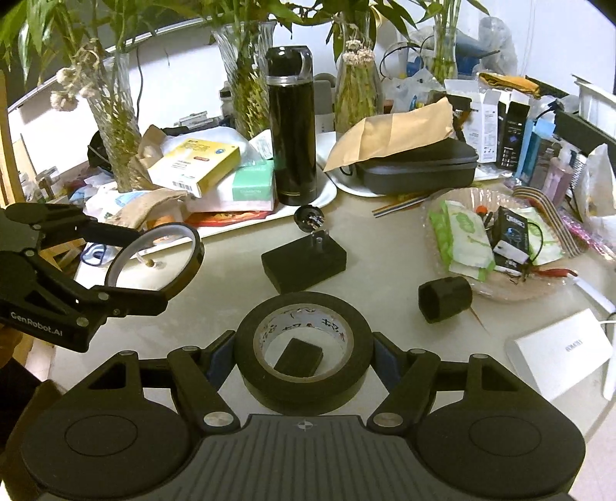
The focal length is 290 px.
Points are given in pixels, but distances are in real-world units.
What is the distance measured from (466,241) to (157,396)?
35.7 centimetres

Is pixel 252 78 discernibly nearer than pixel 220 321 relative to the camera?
No

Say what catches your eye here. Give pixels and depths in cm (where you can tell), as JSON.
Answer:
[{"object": "small black block", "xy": [299, 356], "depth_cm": 25.1}, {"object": "white box", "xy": [560, 353]}, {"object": "black case", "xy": [419, 171], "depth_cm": 38.2}]

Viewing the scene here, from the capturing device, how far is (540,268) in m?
0.291

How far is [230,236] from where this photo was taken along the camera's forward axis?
0.405m

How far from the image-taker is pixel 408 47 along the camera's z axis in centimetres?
82.3

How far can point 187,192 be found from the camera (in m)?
0.356

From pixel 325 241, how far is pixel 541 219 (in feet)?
1.136

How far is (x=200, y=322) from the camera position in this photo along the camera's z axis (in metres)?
0.303

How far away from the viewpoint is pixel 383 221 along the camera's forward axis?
1.340ft

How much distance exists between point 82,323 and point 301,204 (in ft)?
1.206

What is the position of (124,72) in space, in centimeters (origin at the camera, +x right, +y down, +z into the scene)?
(-31.7, -34.3, 34.3)

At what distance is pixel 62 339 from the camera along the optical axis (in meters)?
0.103

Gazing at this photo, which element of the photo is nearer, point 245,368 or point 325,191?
point 245,368

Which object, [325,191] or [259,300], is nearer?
[259,300]

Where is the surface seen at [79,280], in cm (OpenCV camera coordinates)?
(-36.7, 2.0, 36.3)

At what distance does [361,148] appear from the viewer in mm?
384

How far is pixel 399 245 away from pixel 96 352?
0.416 metres
